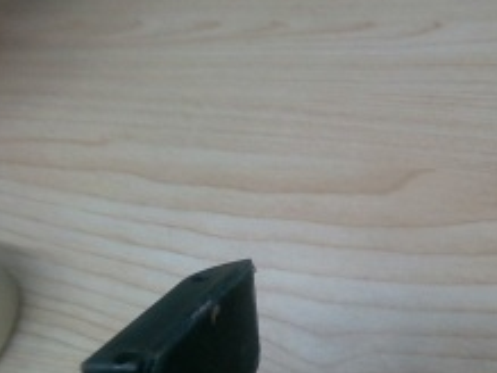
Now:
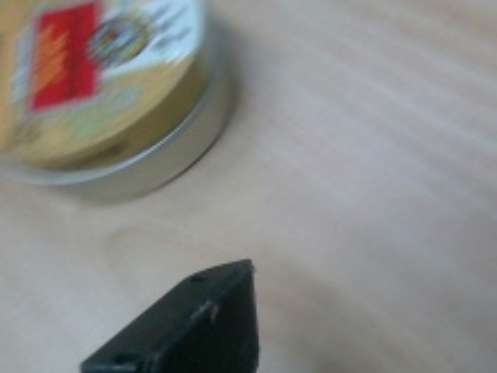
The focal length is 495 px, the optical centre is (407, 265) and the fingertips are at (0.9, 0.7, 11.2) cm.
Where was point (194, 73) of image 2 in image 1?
out of view
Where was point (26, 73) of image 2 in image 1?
out of view
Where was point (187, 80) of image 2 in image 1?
out of view
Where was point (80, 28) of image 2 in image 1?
out of view
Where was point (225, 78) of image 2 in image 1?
[6, 289]
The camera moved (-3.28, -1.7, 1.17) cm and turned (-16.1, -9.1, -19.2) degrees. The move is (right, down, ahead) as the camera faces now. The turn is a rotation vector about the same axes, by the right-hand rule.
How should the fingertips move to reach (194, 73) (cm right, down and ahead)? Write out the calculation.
Match in image 1: out of view, so can't triangulate
Depth by eye ≈ 12.7 cm
Right of the camera = (x - centre x) × depth / focal length = (194 - 407) × 12.7 / 495 = -5.5 cm
Down from the camera = (y - centre y) × depth / focal length = (73 - 265) × 12.7 / 495 = -4.9 cm
From the fingertips = (right, down, depth) - fingertips = (-5.5, -4.9, 12.7) - (0.9, 0.7, 11.2) = (-6.4, -5.6, 1.5) cm
If I closed now, would that point be between the fingertips? no
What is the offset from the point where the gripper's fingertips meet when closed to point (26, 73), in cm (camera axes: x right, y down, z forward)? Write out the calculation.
Match in image 1: out of view, so can't triangulate
Depth by eye ≈ 12.8 cm
Right of the camera ≈ -10.0 cm
Down from the camera ≈ -5.0 cm
From the fingertips = (right, down, depth) - fingertips = (-10.0, -5.0, 12.8) - (0.9, 0.7, 11.2) = (-10.9, -5.7, 1.6) cm
If I closed now, would that point be between the fingertips? no
